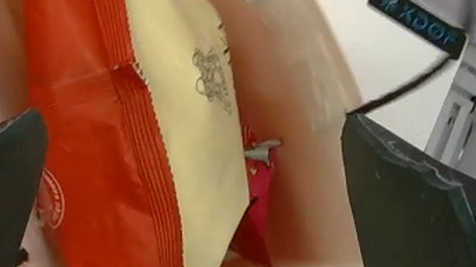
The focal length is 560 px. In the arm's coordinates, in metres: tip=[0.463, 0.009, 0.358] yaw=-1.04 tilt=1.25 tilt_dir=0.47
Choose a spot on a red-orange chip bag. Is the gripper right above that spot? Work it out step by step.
Red-orange chip bag: at (105, 157)
Where the gripper would land: (169, 163)
Error right in the picture ~ -0.023 m
Error up in the picture ~ 0.002 m
Picture right, in the arm's axes = (cos(yaw), sin(yaw)) = (cos(-1.04), sin(-1.04)) = (0.506, -0.862)
Picture up, in the arm's axes = (-sin(yaw), cos(yaw)) = (0.862, 0.506)
Move = error right * picture right + error up * picture up = -0.023 * (0.506, -0.862) + 0.002 * (0.862, 0.506) = (-0.010, 0.021) m
New position = tip + move = (0.463, 0.009) + (-0.010, 0.021) = (0.453, 0.030) m
Length of the move = sqrt((-0.010)**2 + 0.021**2) = 0.023 m
Lined up (within 0.02 m)? 0.023 >= 0.02, so no
